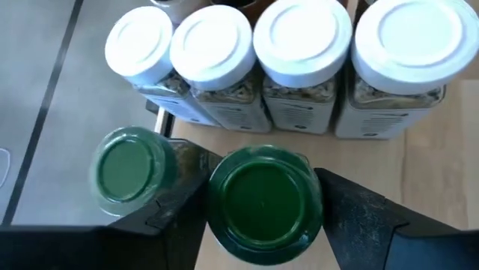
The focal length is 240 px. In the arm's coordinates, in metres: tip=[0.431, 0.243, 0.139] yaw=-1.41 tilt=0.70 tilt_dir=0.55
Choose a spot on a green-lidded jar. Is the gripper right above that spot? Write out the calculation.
Green-lidded jar: pixel (265, 197)
Spot straight below the gripper: (263, 179)
Gap right in the picture ≈ 0.006 m
Gap up in the picture ≈ -0.009 m
Picture right, in the arm's axes = (cos(yaw), sin(yaw)) = (cos(-1.41), sin(-1.41)) = (0.160, -0.987)
Picture up, in the arm's axes = (-sin(yaw), cos(yaw)) = (0.987, 0.160)
Move = gap right * picture right + gap up * picture up = 0.006 * (0.160, -0.987) + (-0.009) * (0.987, 0.160) = (-0.008, -0.007) m
Goal = tip + move = (0.431, 0.243) + (-0.008, -0.007) = (0.423, 0.236) m
Length of the move = sqrt((-0.008)^2 + (-0.007)^2) = 0.011 m
Lined up (within 0.02 m)? 0.011 < 0.02, so yes
